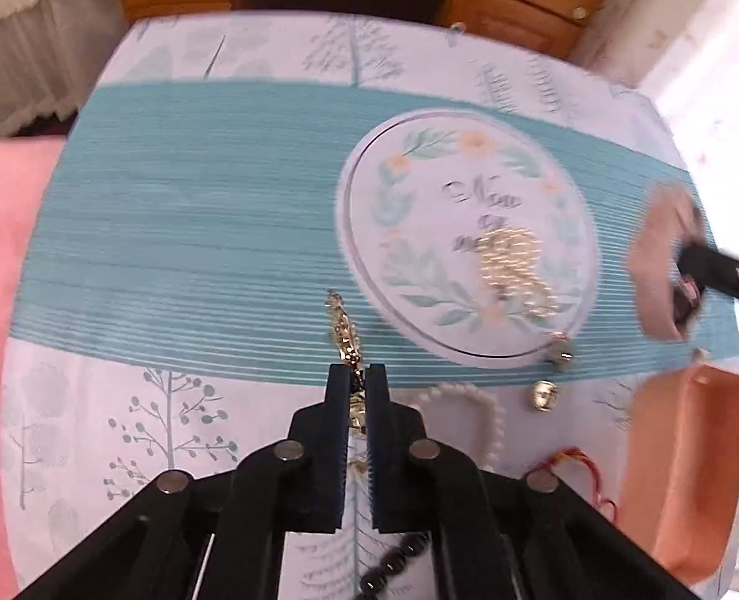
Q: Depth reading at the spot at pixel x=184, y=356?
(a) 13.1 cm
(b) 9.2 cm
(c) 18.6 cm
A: c
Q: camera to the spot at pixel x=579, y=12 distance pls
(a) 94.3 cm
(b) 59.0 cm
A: b
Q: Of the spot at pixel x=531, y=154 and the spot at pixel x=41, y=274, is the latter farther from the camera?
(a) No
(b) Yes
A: a
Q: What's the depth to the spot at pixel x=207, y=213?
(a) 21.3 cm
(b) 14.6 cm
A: a
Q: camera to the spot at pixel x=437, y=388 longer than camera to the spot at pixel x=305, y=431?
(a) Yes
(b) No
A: a
